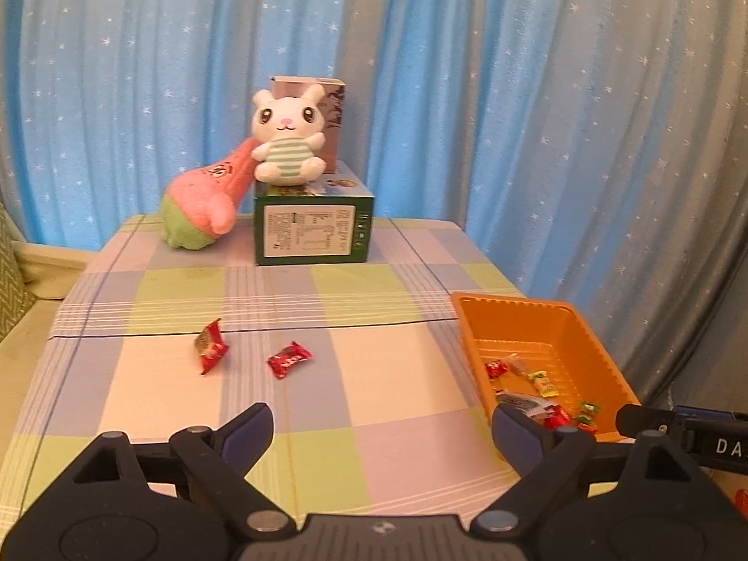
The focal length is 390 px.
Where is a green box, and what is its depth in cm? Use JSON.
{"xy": [321, 221], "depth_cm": 64.9}
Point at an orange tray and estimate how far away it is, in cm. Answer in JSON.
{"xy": [549, 335], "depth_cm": 59.0}
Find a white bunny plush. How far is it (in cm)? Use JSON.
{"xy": [289, 124], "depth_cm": 58.2}
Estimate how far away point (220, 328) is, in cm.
47.4
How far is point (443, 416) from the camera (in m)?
0.453
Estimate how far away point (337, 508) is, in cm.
33.6
